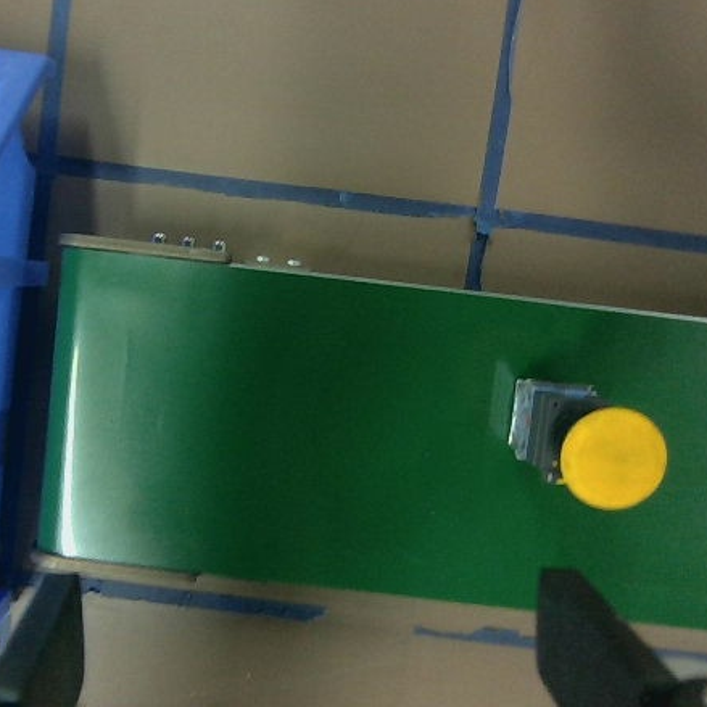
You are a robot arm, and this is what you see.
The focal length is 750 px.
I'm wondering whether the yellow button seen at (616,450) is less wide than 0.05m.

Yes.

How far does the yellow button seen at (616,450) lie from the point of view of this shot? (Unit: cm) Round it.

29

